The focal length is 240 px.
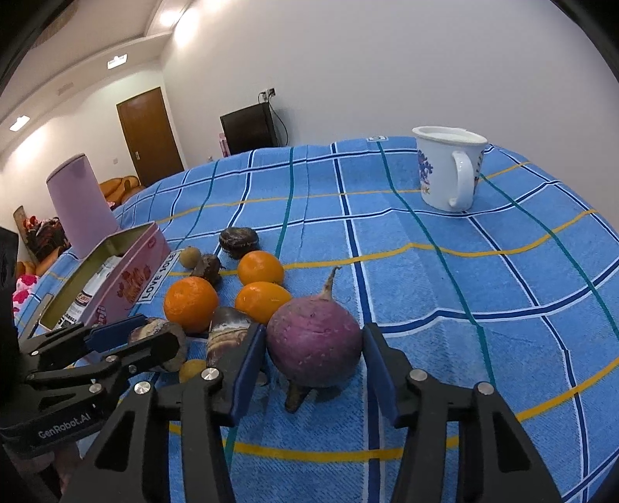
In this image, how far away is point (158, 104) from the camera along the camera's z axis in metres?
3.03

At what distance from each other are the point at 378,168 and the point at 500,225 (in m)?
0.20

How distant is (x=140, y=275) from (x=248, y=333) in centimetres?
21.6

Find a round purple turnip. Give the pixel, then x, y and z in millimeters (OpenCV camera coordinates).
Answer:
(314,343), at (2, 39, 96)

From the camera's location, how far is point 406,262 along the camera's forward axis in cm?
18.5

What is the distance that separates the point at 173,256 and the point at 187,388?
25.6cm

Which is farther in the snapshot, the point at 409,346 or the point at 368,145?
the point at 368,145

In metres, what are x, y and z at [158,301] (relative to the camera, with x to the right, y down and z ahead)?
(-0.156, 0.049, 0.207)

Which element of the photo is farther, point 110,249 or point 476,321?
point 110,249

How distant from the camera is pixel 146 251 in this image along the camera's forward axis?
0.25 metres

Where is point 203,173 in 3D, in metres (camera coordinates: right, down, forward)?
(-0.209, -0.157, 0.424)

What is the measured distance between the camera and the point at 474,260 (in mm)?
182

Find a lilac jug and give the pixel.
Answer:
(82,205)

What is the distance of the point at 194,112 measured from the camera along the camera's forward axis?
259.5 centimetres

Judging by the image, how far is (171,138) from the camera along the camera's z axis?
136.35 inches

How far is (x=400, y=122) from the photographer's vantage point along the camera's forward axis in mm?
1073

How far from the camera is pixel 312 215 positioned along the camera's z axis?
0.957 feet

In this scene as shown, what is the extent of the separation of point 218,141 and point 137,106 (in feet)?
7.42

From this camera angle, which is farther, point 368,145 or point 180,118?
point 180,118

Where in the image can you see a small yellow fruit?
(192, 368)
